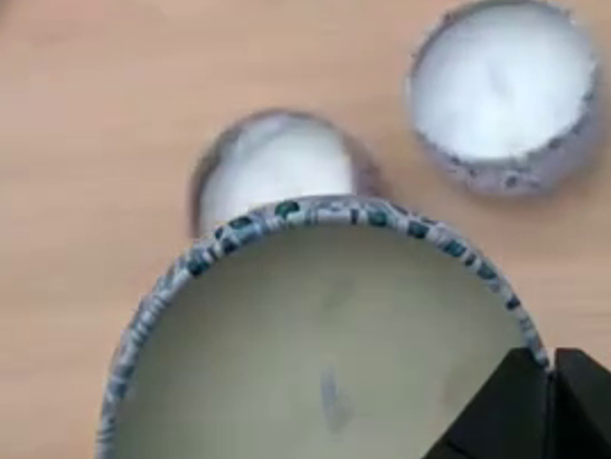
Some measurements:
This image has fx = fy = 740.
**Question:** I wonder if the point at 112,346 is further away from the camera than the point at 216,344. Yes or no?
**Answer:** Yes.

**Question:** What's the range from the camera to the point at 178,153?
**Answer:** 30.5 cm.

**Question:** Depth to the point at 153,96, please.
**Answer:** 32.0 cm.

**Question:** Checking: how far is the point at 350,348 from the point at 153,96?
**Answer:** 22.3 cm.

